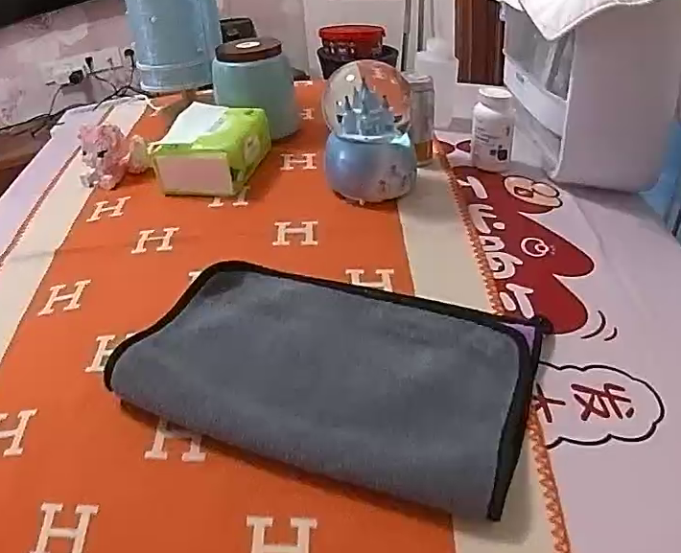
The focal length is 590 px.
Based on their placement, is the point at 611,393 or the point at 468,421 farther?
the point at 611,393

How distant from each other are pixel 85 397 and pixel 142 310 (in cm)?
10.9

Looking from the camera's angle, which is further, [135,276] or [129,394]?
[135,276]

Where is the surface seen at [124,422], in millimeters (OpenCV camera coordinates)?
(-161, 105, 407)

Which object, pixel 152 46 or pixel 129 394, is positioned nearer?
pixel 129 394

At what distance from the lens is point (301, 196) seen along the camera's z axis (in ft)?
2.19

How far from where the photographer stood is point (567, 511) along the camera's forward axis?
34.2 cm

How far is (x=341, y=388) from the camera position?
0.42 m

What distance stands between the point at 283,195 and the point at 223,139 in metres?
0.10

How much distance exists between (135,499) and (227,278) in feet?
0.75

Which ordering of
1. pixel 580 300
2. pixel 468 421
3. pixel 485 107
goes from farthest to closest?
pixel 485 107 → pixel 580 300 → pixel 468 421

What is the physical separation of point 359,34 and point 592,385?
1615mm

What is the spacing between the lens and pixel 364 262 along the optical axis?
0.56 meters

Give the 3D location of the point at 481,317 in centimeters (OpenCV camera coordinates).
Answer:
(11.6, 3.0, 47.3)

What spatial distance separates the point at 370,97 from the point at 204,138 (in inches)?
7.74

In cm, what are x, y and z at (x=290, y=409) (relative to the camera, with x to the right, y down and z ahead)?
(-3.4, 9.1, 39.5)

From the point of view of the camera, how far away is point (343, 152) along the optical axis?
24.69 inches

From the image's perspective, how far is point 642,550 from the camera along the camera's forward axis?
1.036 feet

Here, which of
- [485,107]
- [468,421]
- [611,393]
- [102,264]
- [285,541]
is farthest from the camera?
[485,107]

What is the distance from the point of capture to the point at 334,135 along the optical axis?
64.0 centimetres

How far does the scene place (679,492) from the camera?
0.35 m

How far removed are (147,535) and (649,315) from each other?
0.47 meters

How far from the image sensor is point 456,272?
54.5 centimetres
